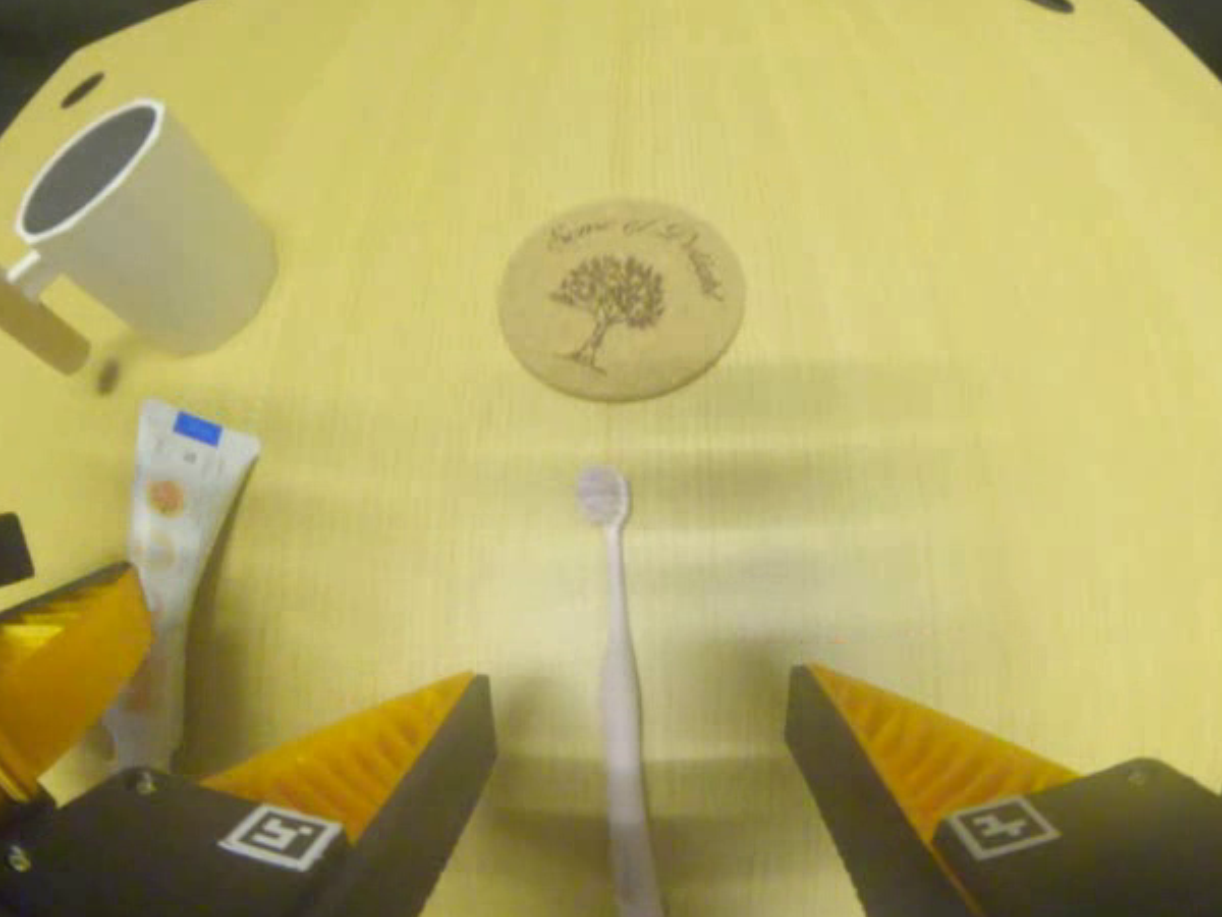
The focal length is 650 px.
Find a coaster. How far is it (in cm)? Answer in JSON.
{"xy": [626, 288], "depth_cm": 26.3}
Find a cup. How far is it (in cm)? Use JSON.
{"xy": [137, 221], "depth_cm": 18.0}
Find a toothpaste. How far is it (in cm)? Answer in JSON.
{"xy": [192, 455], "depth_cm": 21.0}
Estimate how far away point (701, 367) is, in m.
0.247
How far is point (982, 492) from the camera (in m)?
0.215
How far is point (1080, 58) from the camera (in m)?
0.319
